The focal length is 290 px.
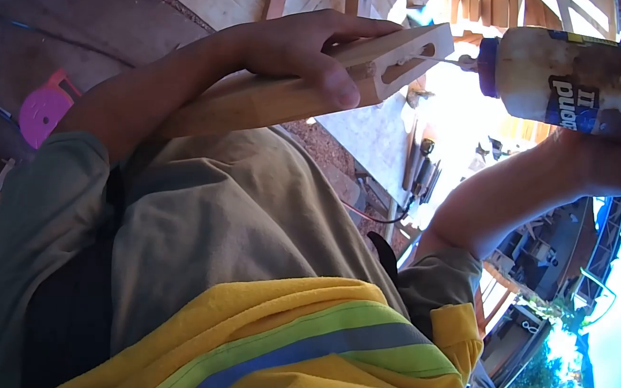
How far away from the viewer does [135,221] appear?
183 mm

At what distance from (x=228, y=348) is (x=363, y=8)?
611mm

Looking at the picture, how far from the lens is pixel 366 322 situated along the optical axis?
0.512ft

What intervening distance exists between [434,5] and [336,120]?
48.4 centimetres

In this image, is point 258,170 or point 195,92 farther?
point 258,170

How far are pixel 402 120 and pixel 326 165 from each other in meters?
1.068

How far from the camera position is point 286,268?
8.77 inches

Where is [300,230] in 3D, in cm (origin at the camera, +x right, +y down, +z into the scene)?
(-0.9, 3.5, 28.0)

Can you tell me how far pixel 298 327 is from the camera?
0.155 metres

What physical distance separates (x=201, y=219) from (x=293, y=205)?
117 mm

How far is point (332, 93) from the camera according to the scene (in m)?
0.189

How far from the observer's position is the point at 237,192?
0.821 ft

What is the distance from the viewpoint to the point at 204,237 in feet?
0.643

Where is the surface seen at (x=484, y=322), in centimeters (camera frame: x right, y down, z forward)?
(96.5, 71.4, 126.5)

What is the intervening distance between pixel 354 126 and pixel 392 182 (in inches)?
10.48

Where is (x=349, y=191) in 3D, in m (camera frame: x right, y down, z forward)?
(0.278, -0.017, 2.061)

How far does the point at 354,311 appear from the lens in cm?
16.2

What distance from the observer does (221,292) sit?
154mm

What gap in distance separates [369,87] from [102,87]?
0.789 ft
